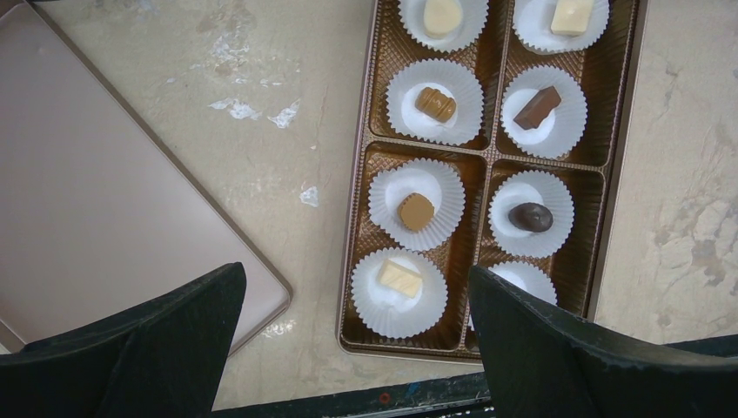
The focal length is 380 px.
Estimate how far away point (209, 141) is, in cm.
31.2
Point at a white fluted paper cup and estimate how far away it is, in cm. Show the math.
Pixel: (398, 317)
Edges: (399, 249), (399, 337)
Size in the image = 337 - 249 = 88 px
Real size ≈ 7.1 cm
Depth = focal length × real size / size in the image = 380 × 7.1 / 88 = 30.7 cm
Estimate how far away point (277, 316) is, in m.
0.33
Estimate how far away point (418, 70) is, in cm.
29.5
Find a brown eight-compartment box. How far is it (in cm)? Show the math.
Pixel: (487, 158)
Edges: (354, 160), (613, 189)
Size in the image = √((613 - 354)² + (189 - 160)²) = 261 px
Real size ≈ 20.2 cm
Depth = focal length × real size / size in the image = 380 × 20.2 / 261 = 29.4 cm
